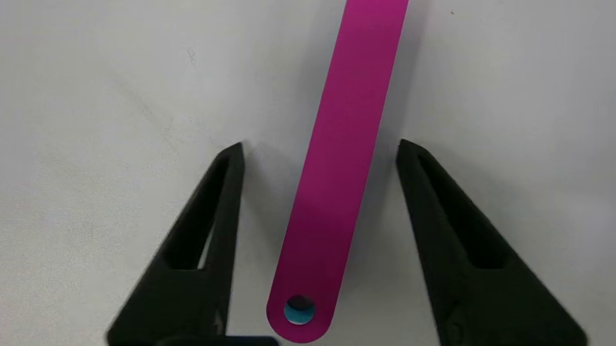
Depth to the point at x=265, y=92, please. Give it in inches. A rough figure will do. Tell me briefly.
Answer:
Depth: 5 in.
If you stretched a string from the loose pink strip seen at x=349, y=134 straight to the point at x=147, y=119, how long would it be? Give it in inches. A rough figure will do. Tell me briefly.
Answer:
Roughly 3 in.
distance camera the loose pink strip seen at x=349, y=134
Give it in inches. A rough figure will do. Tell me briefly.
Answer:
Looks like 5 in.
Along the viewing direction, how far away is the point at x=575, y=44? Give it in inches. A rough figure will do. Answer in a sentence.
Answer:
I'd say 5 in.
Looking at this photo, what's the depth of the point at x=147, y=119? Give it in inches. A rough figure will do. Tell me briefly.
Answer:
5 in, roughly.
From where this photo was taken, how far away is the point at x=612, y=100? Give it in inches. A rough figure will do. Tell me briefly.
Answer:
Roughly 5 in from the viewpoint.
I'm wondering how far the point at x=340, y=198 is from the point at x=304, y=82. Give it in inches. A rough figure will do. Tell me briefly.
Answer:
roughly 2 in
